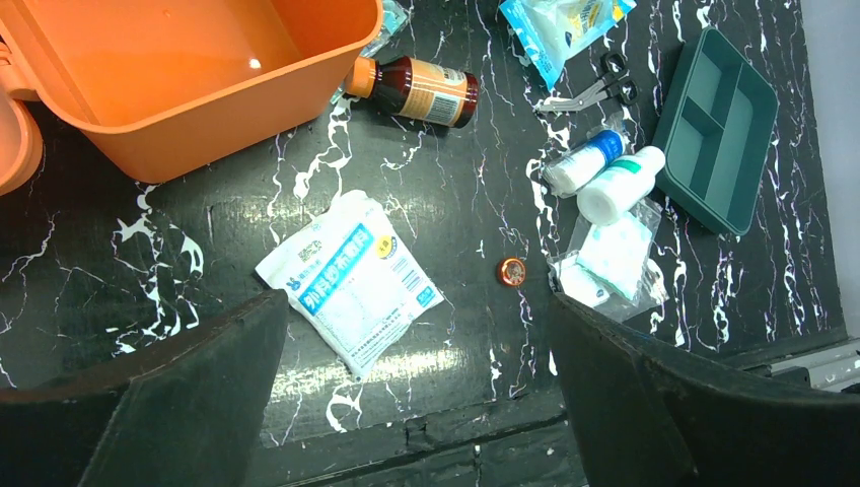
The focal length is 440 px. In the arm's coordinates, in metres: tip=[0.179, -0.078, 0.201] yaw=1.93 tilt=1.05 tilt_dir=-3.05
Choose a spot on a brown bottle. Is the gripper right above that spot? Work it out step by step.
Brown bottle: at (425, 91)
Where the gripper would land: (313, 297)
Gap right in the image ≈ 0.073 m
Gap up in the image ≈ 0.153 m
Image right, in the arm's axes = (cos(yaw), sin(yaw)) = (cos(1.93), sin(1.93)) = (-0.352, 0.936)
Image up, in the arm's axes = (-sin(yaw), cos(yaw)) = (-0.936, -0.352)
Move = gap right * image right + gap up * image up = 0.073 * (-0.352, 0.936) + 0.153 * (-0.936, -0.352) = (-0.169, 0.014) m
New position = tip + move = (0.179, -0.078) + (-0.169, 0.014) = (0.010, -0.064) m
Length of the move = sqrt((-0.169)^2 + 0.014^2) = 0.170 m
Lined up (within 0.02 m)? 0.170 >= 0.02, so no
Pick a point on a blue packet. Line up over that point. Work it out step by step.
Blue packet: at (557, 25)
Where the gripper would land: (313, 297)
Gap right in the image ≈ 0.214 m
Gap up in the image ≈ 0.253 m
Image right, in the arm's axes = (cos(yaw), sin(yaw)) = (cos(1.93), sin(1.93)) = (-0.352, 0.936)
Image up, in the arm's axes = (-sin(yaw), cos(yaw)) = (-0.936, -0.352)
Move = gap right * image right + gap up * image up = 0.214 * (-0.352, 0.936) + 0.253 * (-0.936, -0.352) = (-0.312, 0.111) m
New position = tip + move = (0.179, -0.078) + (-0.312, 0.111) = (-0.133, 0.033) m
Length of the move = sqrt((-0.312)^2 + 0.111^2) = 0.331 m
Lined up before the move (within 0.02 m)? 0.331 >= 0.02, so no
